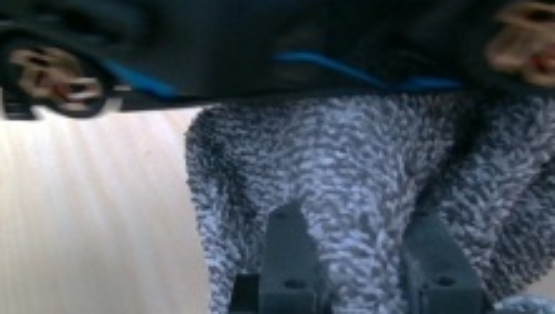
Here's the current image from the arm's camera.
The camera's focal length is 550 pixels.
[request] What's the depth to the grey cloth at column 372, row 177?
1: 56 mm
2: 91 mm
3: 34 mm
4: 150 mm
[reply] 2
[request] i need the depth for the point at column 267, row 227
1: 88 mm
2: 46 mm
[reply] 1
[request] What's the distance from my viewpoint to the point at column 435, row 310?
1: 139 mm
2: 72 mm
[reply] 2
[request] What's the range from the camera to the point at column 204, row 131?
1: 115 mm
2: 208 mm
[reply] 1
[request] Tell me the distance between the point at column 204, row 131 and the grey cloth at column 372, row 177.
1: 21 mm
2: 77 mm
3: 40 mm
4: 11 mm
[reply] 3
